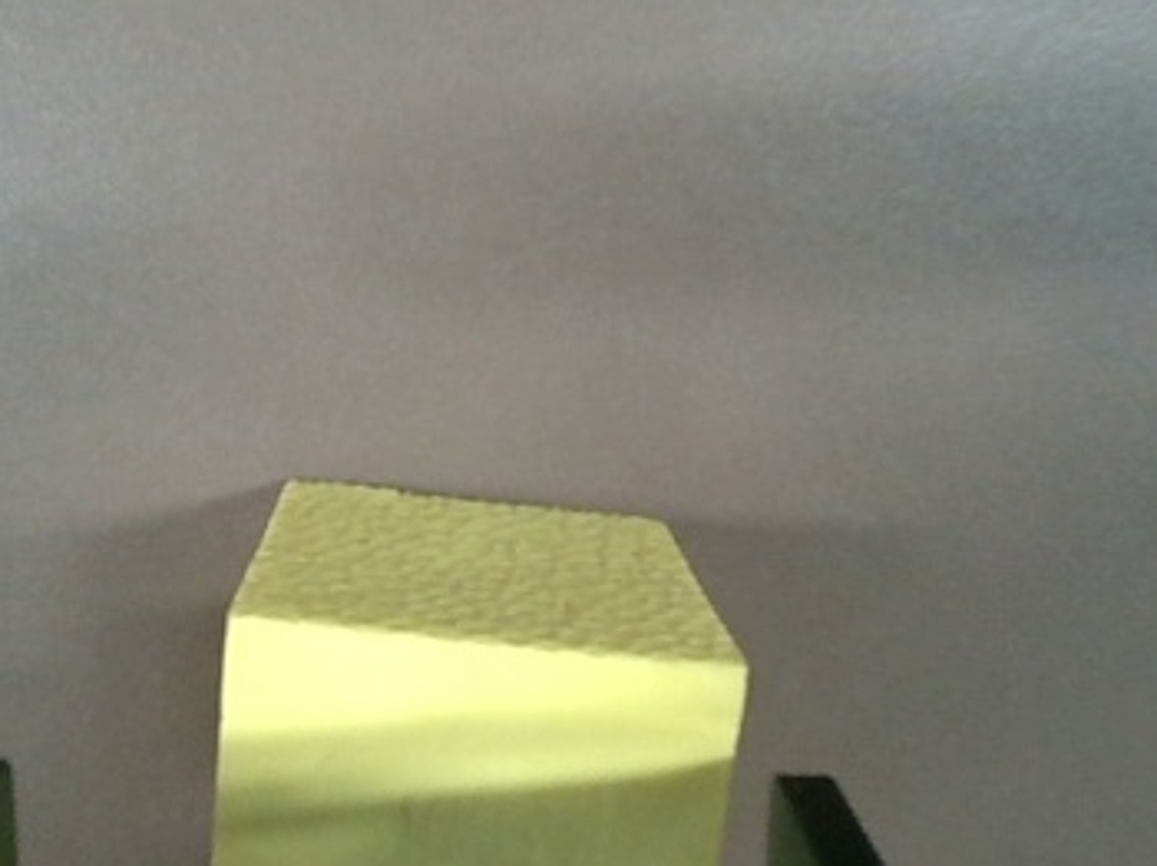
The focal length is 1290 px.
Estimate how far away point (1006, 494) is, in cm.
20.5
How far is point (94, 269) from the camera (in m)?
0.20
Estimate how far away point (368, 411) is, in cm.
20.1
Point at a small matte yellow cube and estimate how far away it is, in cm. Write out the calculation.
Location: (480, 702)
Endpoints: (219, 794), (720, 839)
Size in the image = sqrt((720 - 219)**2 + (839 - 794)**2) = 503 px
Real size ~ 5.8 cm
Depth = focal length * real size / size in the image = 1290 * 5.8 / 503 = 14.9 cm
